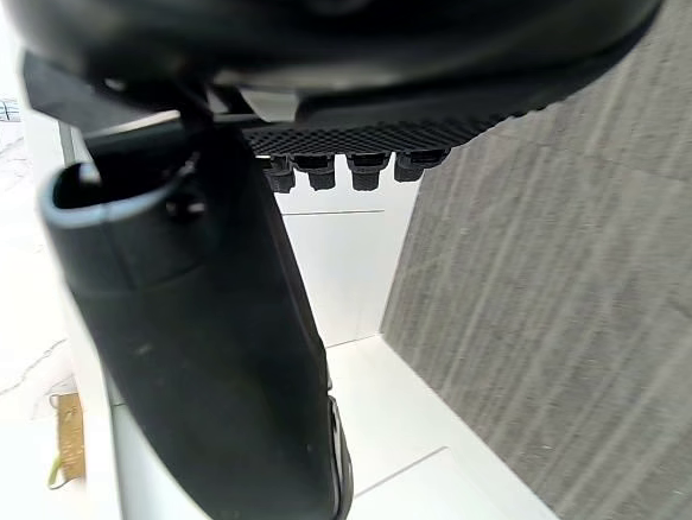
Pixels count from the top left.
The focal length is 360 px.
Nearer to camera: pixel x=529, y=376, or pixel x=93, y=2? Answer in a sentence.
Pixel x=93, y=2 is nearer.
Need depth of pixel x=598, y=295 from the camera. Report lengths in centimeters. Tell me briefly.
Close to 62.2 centimeters.
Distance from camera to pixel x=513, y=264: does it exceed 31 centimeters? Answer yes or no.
Yes.
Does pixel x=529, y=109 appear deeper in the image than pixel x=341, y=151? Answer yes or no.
No.
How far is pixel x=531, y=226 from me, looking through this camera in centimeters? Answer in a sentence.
It's roughly 71.0 centimeters from the lens.
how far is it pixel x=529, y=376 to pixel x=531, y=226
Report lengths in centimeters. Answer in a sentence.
I get 30.7 centimeters.
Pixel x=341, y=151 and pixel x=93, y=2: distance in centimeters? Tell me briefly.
Best guess: 5.5 centimeters.
